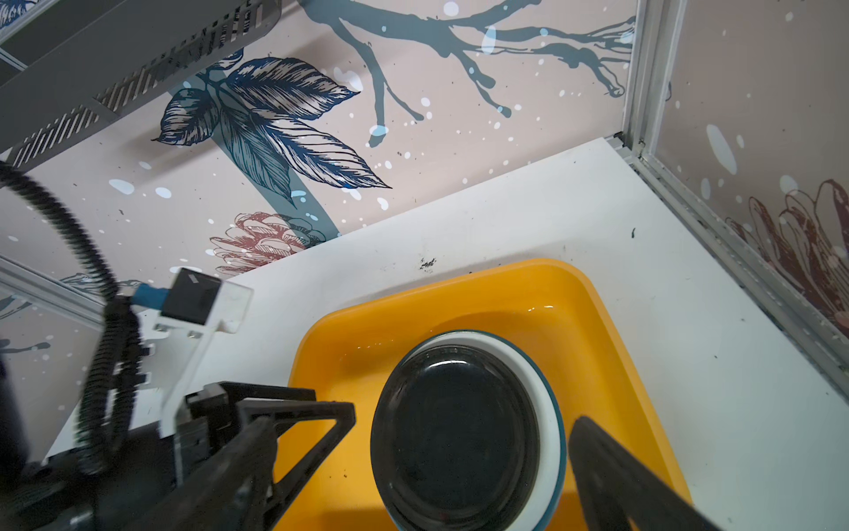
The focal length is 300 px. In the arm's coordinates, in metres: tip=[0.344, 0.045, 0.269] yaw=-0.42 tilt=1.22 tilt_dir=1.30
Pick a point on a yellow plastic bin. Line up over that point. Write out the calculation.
Yellow plastic bin: at (535, 303)
Going straight down, the gripper lands at: (515, 501)
Offset right in the picture ≈ 0.053 m
Offset up in the picture ≈ 0.183 m
Picture right, in the arm's axes = (cos(yaw), sin(yaw)) = (cos(-0.42), sin(-0.42)) = (0.913, -0.408)
Picture up, in the arm's axes = (-sin(yaw), cos(yaw)) = (0.408, 0.913)
Move = offset right · picture right + offset up · picture up = 0.053 · (0.913, -0.408) + 0.183 · (0.408, 0.913) = (0.123, 0.145) m
Target = tip + move = (0.344, 0.045) + (0.123, 0.145) = (0.467, 0.190) m
Distance to move = √(0.123² + 0.145²) = 0.190 m
Lined up before moving (within 0.02 m)? 0.190 ≥ 0.02, so no
